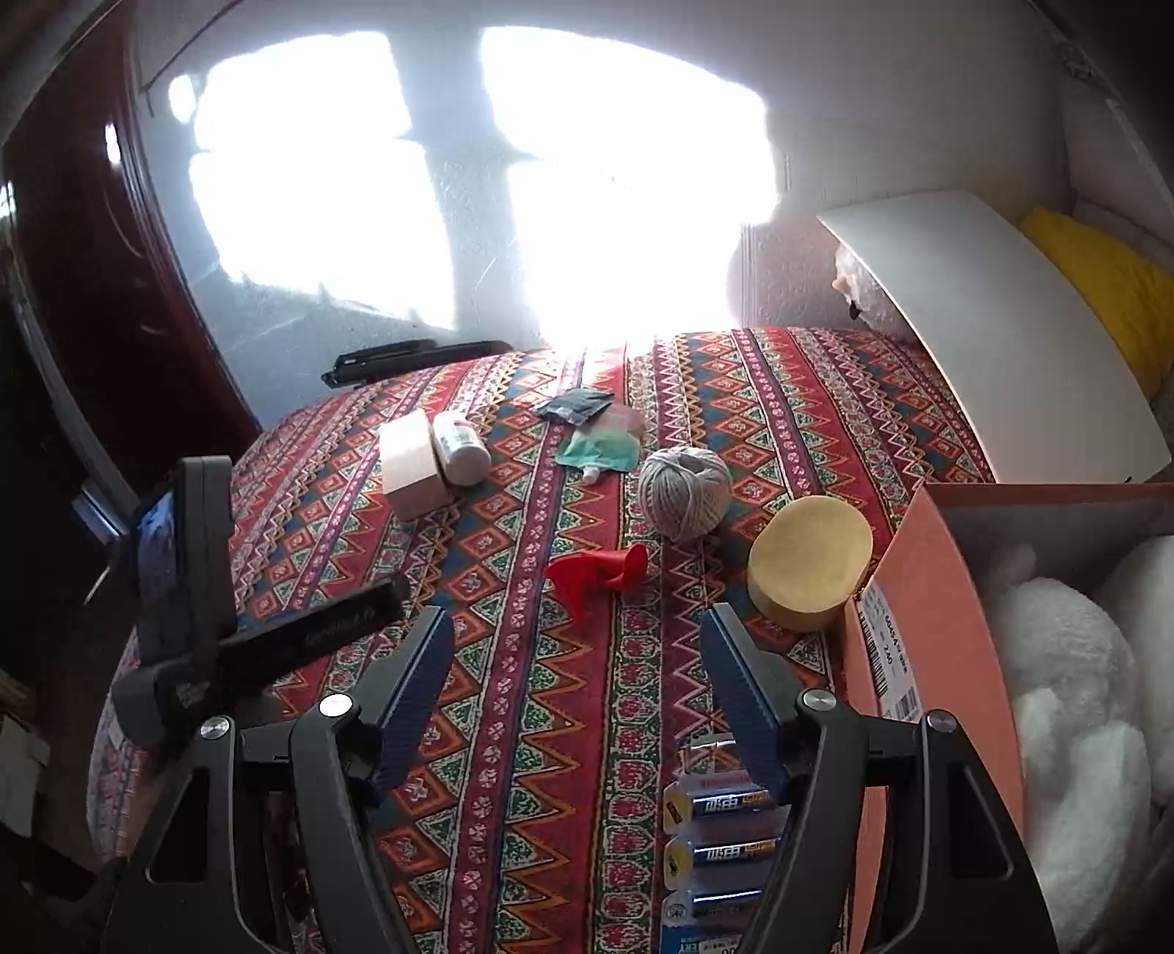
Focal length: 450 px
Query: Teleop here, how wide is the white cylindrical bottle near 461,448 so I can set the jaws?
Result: about 4.3 cm
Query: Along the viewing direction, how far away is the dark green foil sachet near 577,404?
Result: about 44.3 cm
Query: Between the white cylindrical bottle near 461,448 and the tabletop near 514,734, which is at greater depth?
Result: the white cylindrical bottle
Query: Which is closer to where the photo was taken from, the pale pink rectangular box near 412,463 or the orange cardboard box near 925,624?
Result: the orange cardboard box
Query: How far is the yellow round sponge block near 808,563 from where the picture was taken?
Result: about 26.8 cm
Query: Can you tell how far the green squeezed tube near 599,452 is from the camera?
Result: about 40.8 cm
